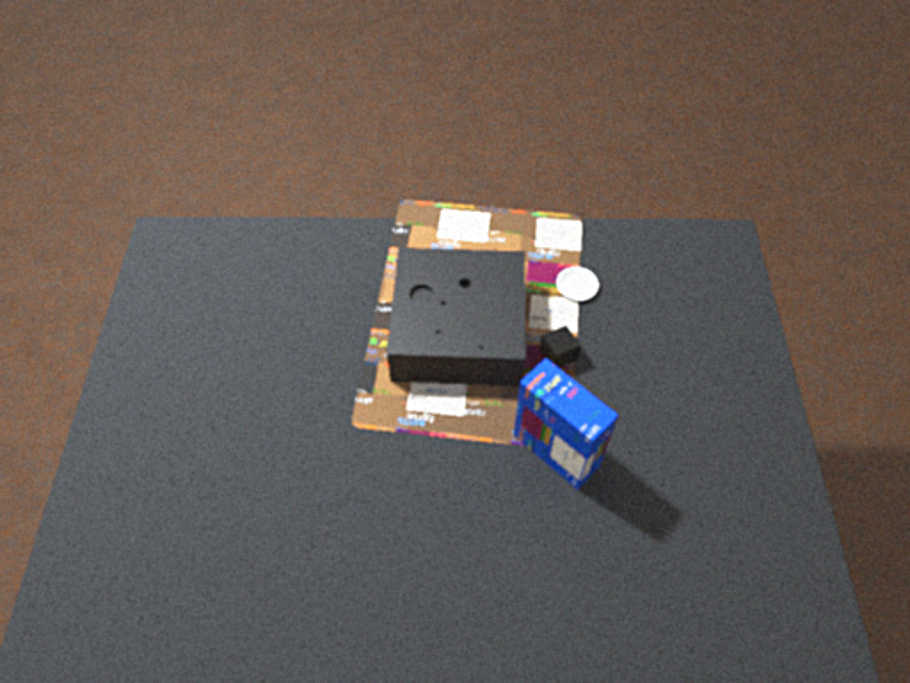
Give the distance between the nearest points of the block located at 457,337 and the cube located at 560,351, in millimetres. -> 26
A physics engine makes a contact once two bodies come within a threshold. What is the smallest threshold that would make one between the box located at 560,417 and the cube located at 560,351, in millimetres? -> 76
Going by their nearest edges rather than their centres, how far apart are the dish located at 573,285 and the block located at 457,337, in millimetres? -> 55
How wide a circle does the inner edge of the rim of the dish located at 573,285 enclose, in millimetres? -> 57
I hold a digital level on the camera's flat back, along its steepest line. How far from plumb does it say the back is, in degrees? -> 56
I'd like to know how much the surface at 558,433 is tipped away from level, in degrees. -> 90
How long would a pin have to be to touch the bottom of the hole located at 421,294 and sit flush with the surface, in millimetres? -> 9
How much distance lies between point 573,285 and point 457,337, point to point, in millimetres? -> 245
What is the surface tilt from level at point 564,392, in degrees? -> 0
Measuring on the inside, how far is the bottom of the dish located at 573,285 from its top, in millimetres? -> 7
